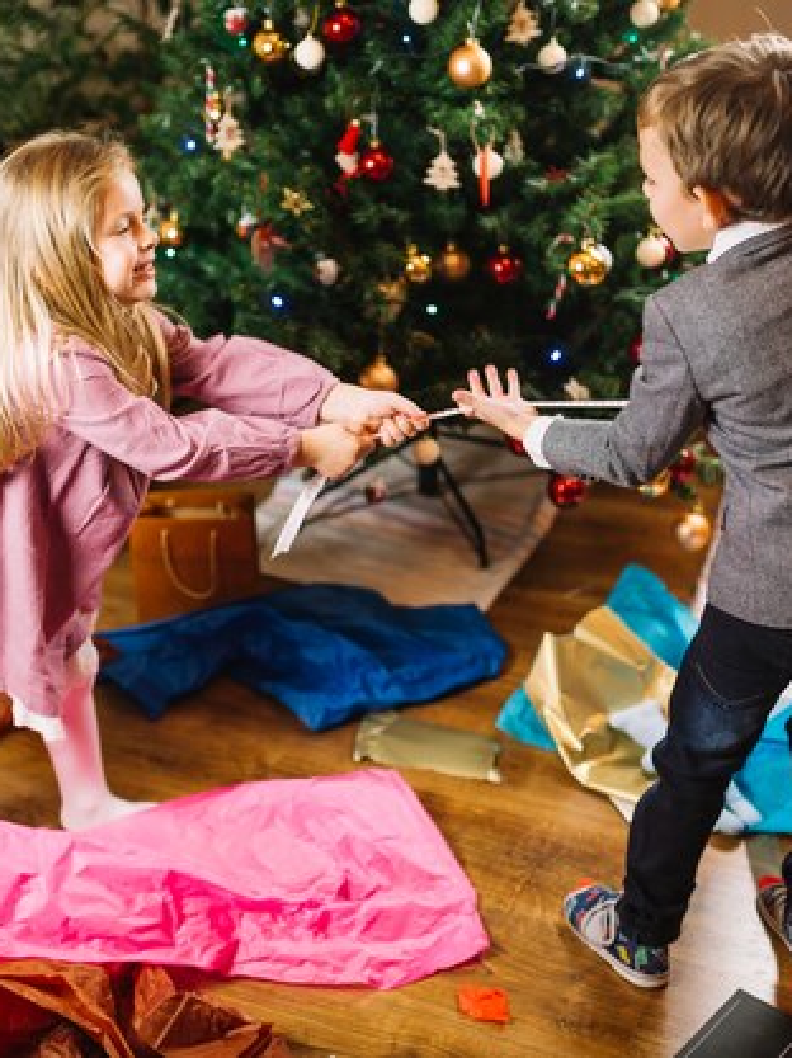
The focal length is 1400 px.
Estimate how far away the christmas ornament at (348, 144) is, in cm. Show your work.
Edges: (351, 119), (348, 178)
Real span ~ 10.1 cm
Span in the image = sqrt((351 - 348)**2 + (178 - 119)**2) = 59 px
Depth = focal length * real span / span in the image = 1400 * 10.1 / 59 = 239.7 cm
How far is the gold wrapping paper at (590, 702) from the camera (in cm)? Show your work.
Edges: (532, 658), (653, 775)
Real span ~ 28.7 cm
Span in the image = sqrt((653 - 532)**2 + (775 - 658)**2) = 168 px
Depth = focal length * real span / span in the image = 1400 * 28.7 / 168 = 239.2 cm
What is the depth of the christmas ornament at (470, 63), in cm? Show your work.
Edges: (470, 38), (470, 89)
Real span ~ 8.2 cm
Span in the image = 89 - 38 = 51 px
Depth = focal length * real span / span in the image = 1400 * 8.2 / 51 = 225.1 cm
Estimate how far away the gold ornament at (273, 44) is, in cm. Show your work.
Edges: (258, 29), (281, 60)
Real span ~ 6.7 cm
Span in the image = sqrt((281 - 258)**2 + (60 - 29)**2) = 39 px
Depth = focal length * real span / span in the image = 1400 * 6.7 / 39 = 240.5 cm
